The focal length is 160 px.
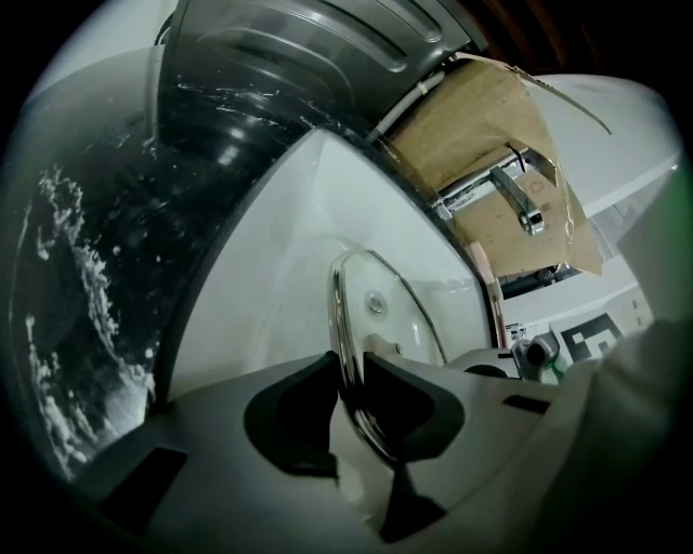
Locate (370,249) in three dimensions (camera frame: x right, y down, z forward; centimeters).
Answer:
(4.1, -4.4, 27.8)

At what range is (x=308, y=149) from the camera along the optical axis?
12.5cm

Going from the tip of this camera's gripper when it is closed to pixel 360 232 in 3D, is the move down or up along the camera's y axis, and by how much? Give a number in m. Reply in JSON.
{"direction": "up", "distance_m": 0.120}

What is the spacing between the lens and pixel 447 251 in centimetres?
27.2

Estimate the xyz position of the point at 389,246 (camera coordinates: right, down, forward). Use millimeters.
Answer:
(72, -49, 272)

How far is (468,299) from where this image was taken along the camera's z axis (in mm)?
335

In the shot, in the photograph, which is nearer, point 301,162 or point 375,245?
point 301,162

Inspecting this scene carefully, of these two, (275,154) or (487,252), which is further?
(487,252)

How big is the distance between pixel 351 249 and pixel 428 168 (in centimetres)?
21.7

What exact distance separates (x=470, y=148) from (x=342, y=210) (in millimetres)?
247

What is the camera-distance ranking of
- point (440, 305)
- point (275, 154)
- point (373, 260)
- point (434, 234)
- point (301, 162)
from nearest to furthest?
1. point (275, 154)
2. point (301, 162)
3. point (434, 234)
4. point (373, 260)
5. point (440, 305)

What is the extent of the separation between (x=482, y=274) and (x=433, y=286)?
0.121m

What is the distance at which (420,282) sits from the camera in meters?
0.346

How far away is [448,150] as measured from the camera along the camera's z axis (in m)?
0.217

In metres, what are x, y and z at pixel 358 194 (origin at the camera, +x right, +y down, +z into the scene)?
(0.016, -0.107, 0.203)

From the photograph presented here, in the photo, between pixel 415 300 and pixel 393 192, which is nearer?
pixel 393 192

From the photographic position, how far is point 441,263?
0.296 metres

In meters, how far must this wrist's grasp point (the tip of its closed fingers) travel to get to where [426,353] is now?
0.276

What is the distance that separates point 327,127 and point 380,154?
6.4 centimetres

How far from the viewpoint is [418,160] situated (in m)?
0.261

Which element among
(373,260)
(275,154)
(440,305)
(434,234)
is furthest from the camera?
(440,305)

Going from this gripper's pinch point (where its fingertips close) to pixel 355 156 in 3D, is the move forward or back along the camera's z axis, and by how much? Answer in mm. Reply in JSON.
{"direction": "forward", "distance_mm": 55}

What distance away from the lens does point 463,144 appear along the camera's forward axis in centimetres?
19.5

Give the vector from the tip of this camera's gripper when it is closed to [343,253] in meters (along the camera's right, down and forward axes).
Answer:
(-0.013, -0.087, 0.151)

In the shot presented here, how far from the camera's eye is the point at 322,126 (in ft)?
0.401

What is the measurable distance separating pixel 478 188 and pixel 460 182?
0.107ft

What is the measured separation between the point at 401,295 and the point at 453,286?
0.135 m
